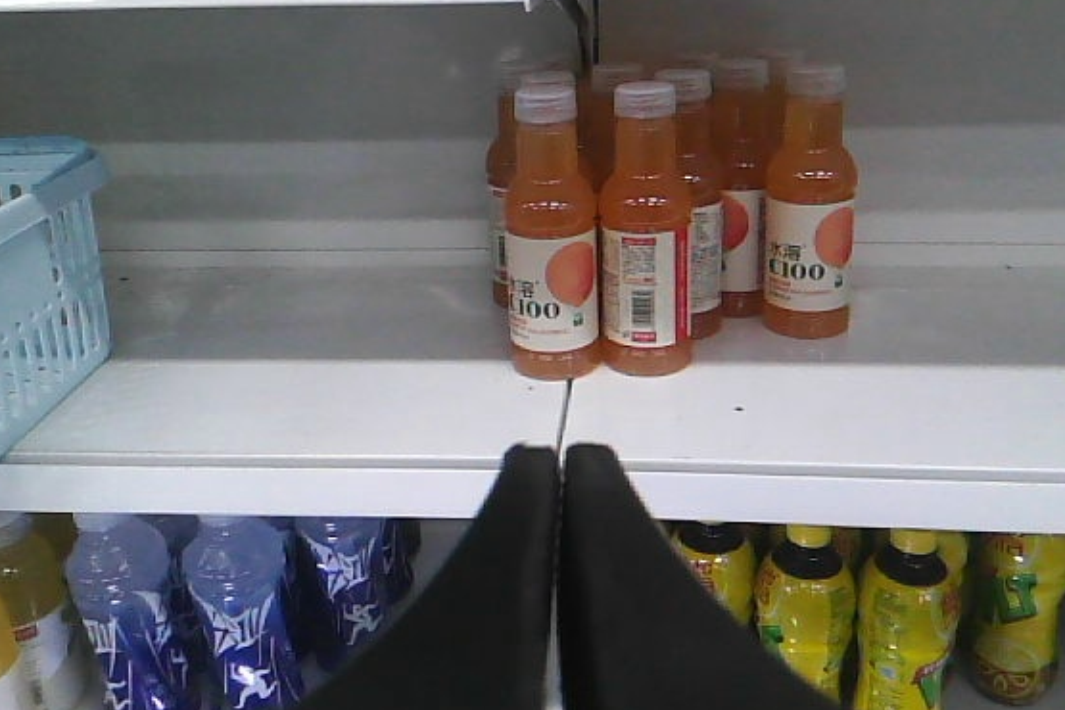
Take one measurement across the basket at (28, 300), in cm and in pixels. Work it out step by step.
Actual size ≈ 21.0 cm
Opposite edges: (28, 139), (28, 430)
Apparent size = 430 - 139 = 291 px
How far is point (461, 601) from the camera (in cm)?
8.0
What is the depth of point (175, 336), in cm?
75.8
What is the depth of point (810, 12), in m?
0.791
